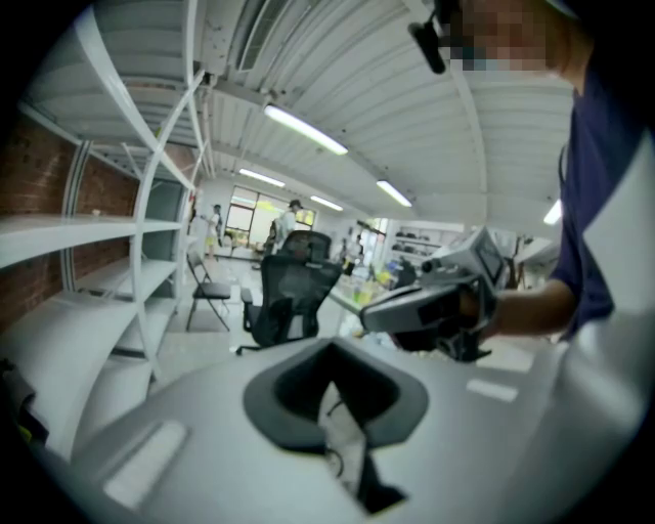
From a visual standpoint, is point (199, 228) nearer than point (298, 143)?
No

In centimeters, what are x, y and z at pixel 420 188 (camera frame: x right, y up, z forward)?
(206.1, 164.7, 297.0)

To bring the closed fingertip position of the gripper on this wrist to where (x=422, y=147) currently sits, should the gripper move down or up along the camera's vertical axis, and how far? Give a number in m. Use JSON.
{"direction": "up", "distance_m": 1.781}

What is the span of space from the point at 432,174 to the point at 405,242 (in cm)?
226.9

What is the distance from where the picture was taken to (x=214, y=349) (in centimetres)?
107.8

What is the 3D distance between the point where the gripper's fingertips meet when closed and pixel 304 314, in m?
0.887

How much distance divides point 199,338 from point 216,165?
193.33 inches

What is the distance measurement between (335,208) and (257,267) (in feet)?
10.024

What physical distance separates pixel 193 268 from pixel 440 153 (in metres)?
3.479

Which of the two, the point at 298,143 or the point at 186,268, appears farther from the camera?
the point at 298,143

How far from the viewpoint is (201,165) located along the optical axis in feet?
9.416

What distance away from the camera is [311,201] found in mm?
4715

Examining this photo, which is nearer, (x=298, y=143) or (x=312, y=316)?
(x=312, y=316)

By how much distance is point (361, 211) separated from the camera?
481.8cm

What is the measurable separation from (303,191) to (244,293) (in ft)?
15.253

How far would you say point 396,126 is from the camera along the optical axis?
1576 mm

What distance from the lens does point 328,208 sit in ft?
16.023

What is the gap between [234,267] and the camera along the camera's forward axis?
3884mm

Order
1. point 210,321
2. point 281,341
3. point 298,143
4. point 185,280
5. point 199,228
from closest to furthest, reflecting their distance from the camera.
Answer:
point 281,341 < point 210,321 < point 185,280 < point 298,143 < point 199,228

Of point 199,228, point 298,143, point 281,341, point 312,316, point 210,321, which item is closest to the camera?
point 281,341

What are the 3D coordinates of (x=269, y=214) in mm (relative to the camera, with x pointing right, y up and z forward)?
(-1974, 1620, 4916)

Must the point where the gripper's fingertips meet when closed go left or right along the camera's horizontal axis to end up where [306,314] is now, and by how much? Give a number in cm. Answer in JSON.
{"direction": "left", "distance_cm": 14.5}

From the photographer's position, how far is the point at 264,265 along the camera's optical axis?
2.450ft

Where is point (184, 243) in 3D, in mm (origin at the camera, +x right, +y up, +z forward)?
(-1762, 236, 1490)

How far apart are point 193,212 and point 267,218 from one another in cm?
239.9

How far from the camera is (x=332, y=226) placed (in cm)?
498.0

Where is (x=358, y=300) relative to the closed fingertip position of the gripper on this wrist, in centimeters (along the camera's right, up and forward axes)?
(20.4, -21.2, 93.0)
